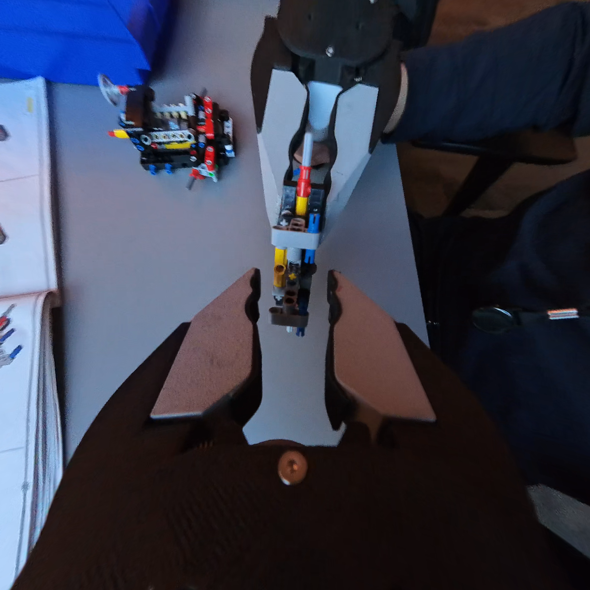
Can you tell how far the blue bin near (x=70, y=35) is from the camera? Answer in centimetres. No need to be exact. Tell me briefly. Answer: Somewhere near 24 cm.
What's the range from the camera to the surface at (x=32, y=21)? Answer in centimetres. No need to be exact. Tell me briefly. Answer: Estimated at 23 cm.
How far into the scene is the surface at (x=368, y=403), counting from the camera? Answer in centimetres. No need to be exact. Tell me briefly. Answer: 7 cm.
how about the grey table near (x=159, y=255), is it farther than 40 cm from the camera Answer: No
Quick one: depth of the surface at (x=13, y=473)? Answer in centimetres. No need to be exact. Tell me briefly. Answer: Roughly 18 cm.
